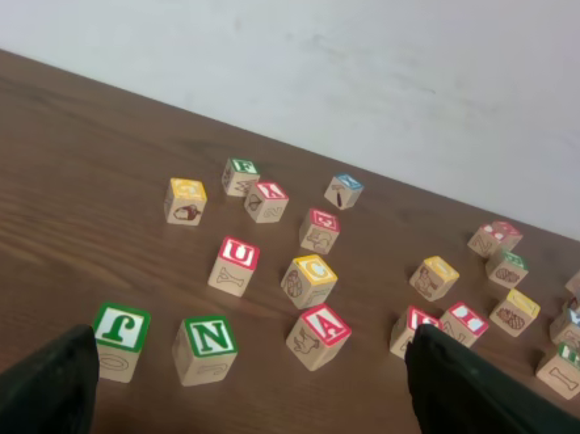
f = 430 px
Which side would I find the green-faced cube near 122,321 on relative to my fingers, left or right? Reply in plain English.
The answer is left.
how far do I still have to push forward to be even with the green-faced cube near 122,321
Reply in plain English.
Something like 0.119 m.
